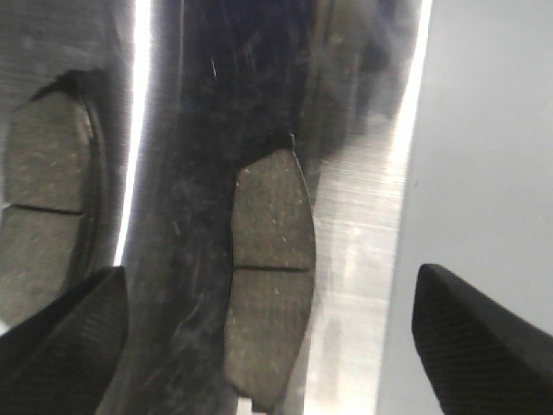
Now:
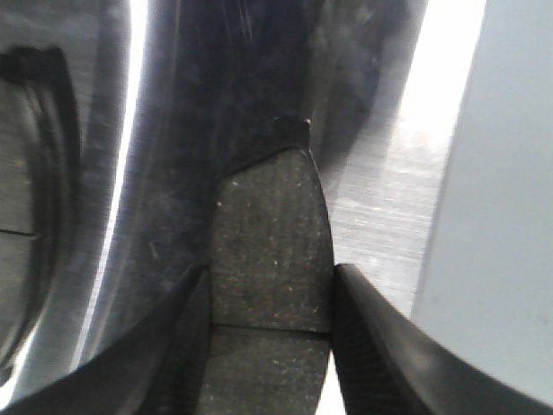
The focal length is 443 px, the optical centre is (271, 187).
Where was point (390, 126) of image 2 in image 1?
[362, 122]
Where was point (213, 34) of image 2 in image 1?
[222, 56]
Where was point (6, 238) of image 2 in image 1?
[59, 216]
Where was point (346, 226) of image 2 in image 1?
[331, 199]
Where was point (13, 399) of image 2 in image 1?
hidden
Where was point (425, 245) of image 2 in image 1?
[396, 215]
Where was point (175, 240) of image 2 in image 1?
[194, 219]
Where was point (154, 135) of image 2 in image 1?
[176, 135]
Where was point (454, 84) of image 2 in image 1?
[409, 88]
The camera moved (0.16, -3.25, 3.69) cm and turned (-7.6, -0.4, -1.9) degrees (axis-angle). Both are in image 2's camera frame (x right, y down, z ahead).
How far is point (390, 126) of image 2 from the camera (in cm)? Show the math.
Same point in image 1: (362, 122)
Lens distortion: small
Without the rotation = (362, 122) rotated by (7.6, 0.4, 1.9) degrees = (371, 64)
Parallax in y = 64 − 126 = -62 px
Pixels from centre = 64 − 187 = -123 px
Depth = (focal length × move down − pixels from centre × move ahead) / parallax = (443 × (-3.25) − (-123) × 3.69) / (-62) = (-1439.75 − (-453.87)) / (-62) = -985.88 / (-62) = 15.9 cm
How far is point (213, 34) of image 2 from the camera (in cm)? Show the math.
Same point in image 1: (222, 56)
Lens distortion: small
Without the rotation = (222, 56) rotated by (7.6, 0.4, 1.9) degrees = (228, -12)
Parallax in y = -12 − 34 = -46 px
Pixels from centre = -12 − 187 = -199 px
Depth = (focal length × move down − pixels from centre × move ahead) / parallax = (443 × (-3.25) − (-199) × 3.69) / (-46) = (-1439.75 − (-734.31)) / (-46) = -705.44 / (-46) = 15.3 cm
